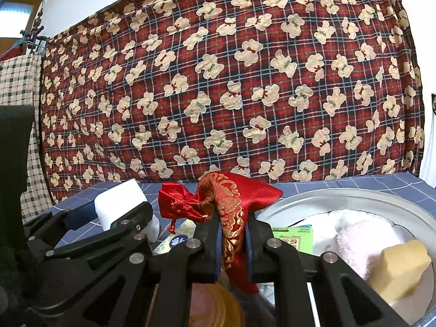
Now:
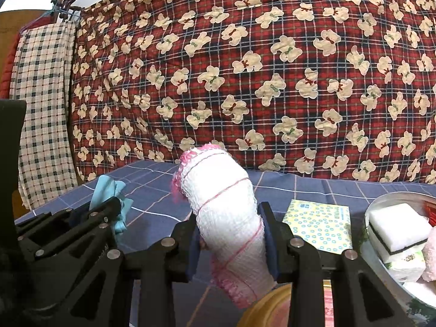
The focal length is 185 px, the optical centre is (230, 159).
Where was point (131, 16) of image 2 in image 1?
[85, 49]
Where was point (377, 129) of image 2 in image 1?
[313, 129]
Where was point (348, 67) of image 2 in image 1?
[272, 72]
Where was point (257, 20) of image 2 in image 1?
[184, 43]
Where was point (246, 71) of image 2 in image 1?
[174, 93]
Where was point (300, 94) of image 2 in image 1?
[225, 107]
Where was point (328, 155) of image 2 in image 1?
[262, 160]
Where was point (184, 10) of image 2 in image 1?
[126, 41]
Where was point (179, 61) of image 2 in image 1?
[122, 90]
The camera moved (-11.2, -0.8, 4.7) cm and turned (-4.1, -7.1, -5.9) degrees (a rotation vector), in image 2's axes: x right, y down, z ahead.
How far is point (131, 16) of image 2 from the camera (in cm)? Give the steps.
Match in image 1: (85, 49)
Lens distortion: too large to triangulate
Depth by eye: about 47.5 cm
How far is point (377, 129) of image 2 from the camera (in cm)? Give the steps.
Match in image 1: (313, 129)
Lens distortion: too large to triangulate
Depth by eye: about 38.8 cm
